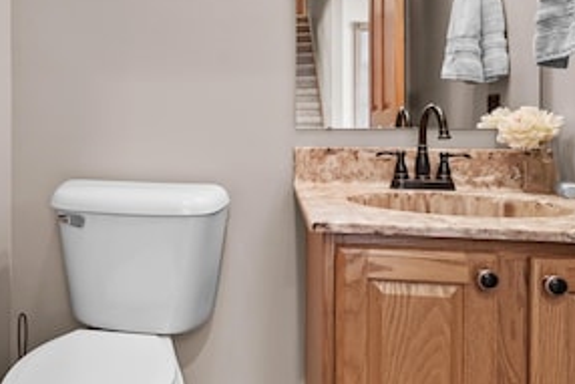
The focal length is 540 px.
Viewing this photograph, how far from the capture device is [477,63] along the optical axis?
1.63 meters

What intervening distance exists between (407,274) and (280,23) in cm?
85

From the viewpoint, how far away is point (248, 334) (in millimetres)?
1689

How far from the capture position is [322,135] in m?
1.63

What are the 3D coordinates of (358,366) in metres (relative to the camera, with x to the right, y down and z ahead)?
(0.11, 0.31, 1.07)

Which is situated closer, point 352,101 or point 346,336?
point 346,336

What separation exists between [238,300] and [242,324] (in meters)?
0.07

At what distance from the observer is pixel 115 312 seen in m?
1.42

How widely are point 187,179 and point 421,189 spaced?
642mm

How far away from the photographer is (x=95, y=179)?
1.57 metres

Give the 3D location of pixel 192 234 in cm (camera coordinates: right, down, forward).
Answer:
(-26, 11, 141)

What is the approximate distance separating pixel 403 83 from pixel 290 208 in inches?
19.3

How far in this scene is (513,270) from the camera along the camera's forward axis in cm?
107

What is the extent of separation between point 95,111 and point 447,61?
1.04 metres

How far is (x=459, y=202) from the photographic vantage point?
1.46 meters

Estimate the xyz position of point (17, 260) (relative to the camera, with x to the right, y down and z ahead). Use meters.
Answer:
(-0.87, 0.22, 1.62)

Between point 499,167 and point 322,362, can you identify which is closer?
point 322,362

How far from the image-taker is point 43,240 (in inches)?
63.6

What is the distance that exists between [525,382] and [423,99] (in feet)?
2.69

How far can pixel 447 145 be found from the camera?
1674 mm

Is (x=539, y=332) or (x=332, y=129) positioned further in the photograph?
(x=332, y=129)
